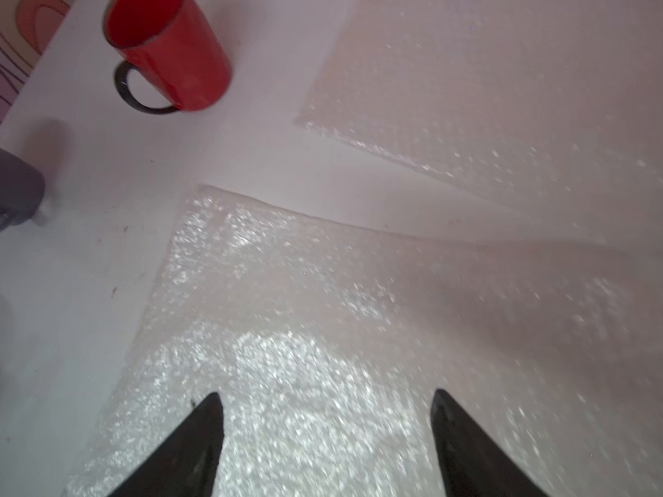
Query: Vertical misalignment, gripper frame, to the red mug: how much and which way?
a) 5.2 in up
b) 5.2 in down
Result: a
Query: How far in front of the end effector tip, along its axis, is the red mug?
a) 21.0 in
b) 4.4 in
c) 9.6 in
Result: c
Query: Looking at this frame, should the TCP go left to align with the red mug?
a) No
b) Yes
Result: b
